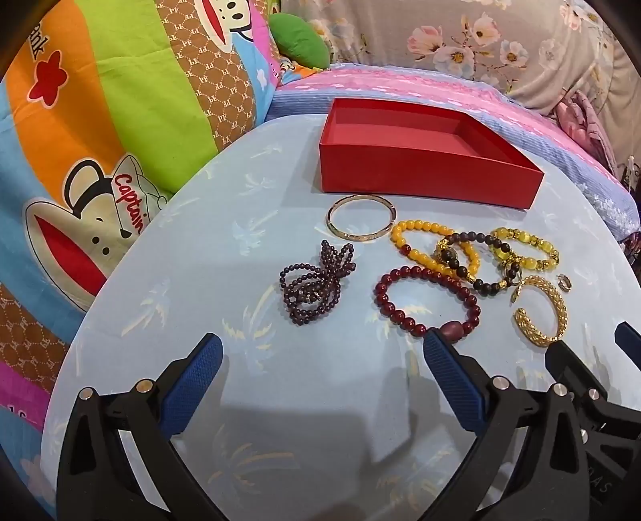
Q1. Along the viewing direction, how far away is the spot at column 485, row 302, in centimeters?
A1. About 14.0 cm from the camera.

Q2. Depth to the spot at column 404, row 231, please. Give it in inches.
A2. Maybe 7.5 in.

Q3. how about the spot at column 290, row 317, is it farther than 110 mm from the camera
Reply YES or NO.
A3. YES

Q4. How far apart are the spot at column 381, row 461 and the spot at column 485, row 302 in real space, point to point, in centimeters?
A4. Close to 12.1 cm.

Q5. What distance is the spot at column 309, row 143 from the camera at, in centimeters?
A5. Its depth is about 32.2 cm.

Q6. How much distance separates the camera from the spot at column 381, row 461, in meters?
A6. Roughly 0.086 m from the viewpoint.

